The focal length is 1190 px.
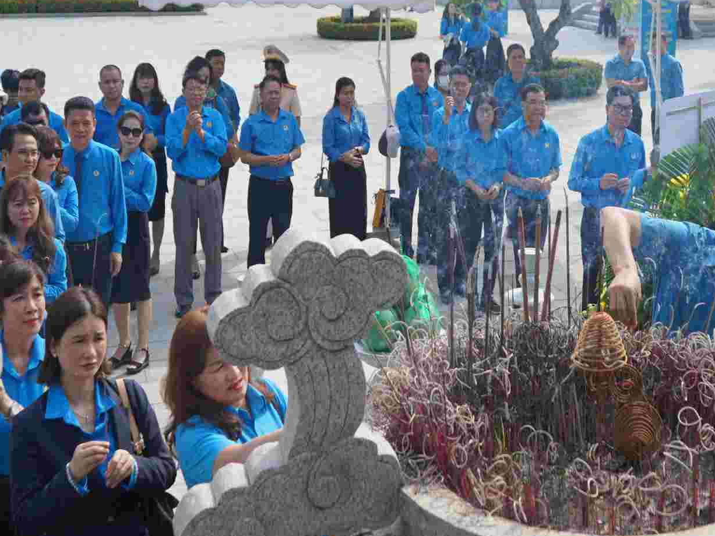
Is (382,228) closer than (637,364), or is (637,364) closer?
(637,364)

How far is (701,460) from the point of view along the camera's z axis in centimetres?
292

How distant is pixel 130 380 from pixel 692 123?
670 centimetres

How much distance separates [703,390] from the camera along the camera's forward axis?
3046 millimetres

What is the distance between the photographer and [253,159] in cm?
896

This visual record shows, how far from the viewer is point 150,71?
31.0 feet

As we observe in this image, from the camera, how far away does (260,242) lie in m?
9.20

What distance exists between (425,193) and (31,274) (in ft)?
20.3

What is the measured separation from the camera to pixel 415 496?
9.15 ft

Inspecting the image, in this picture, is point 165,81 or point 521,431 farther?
point 165,81

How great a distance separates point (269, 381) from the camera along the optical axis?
4.05 m

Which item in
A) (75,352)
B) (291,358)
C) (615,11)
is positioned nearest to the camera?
(291,358)

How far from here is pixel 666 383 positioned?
3174 mm

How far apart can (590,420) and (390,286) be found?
737 mm

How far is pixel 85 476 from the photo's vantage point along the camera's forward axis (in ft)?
11.2

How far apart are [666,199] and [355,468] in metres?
3.61

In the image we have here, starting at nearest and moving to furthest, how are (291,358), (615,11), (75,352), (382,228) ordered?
(291,358) → (75,352) → (382,228) → (615,11)

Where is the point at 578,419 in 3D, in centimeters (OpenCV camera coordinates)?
(57, 39, 306)

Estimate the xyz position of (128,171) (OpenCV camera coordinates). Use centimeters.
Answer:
(-146, -62, 783)

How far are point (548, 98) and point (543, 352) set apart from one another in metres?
17.2

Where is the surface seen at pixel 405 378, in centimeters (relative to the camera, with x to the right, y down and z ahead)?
(13, 29, 318)

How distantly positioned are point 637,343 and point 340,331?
3.09 ft

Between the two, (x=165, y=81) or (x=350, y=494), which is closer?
(x=350, y=494)
